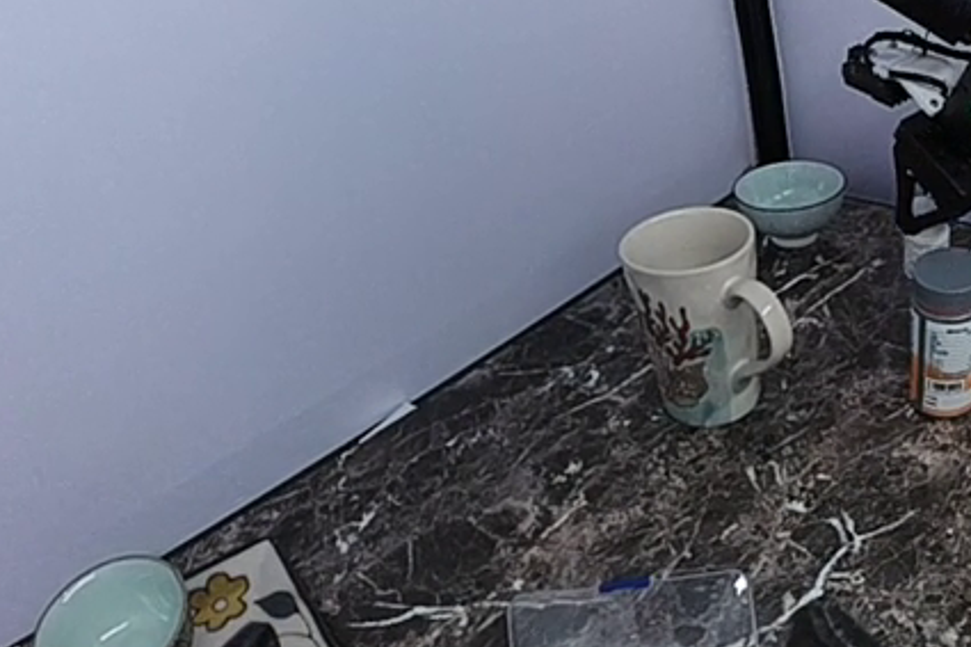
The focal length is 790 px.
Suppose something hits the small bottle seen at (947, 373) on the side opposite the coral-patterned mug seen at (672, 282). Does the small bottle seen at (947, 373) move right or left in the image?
left
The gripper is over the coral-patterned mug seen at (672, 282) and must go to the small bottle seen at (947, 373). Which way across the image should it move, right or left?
right
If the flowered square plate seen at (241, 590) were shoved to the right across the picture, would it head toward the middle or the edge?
the middle
